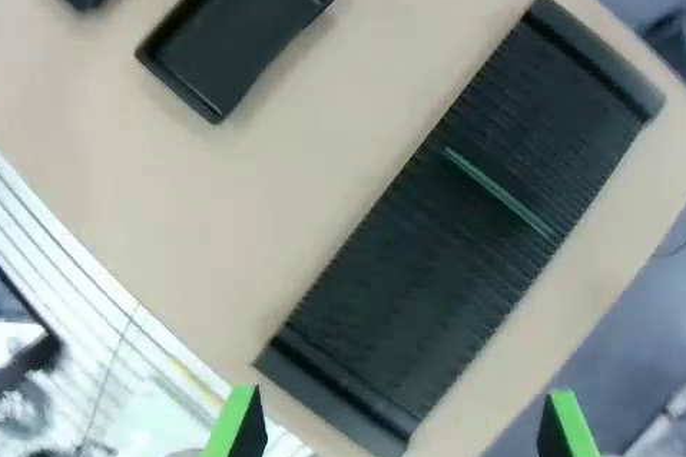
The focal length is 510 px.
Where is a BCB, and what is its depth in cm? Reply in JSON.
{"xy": [501, 196], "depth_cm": 50.5}
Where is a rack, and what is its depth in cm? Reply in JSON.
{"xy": [466, 231], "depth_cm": 50.7}
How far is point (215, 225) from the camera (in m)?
0.517
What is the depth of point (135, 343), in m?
0.648
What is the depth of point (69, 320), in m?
0.644
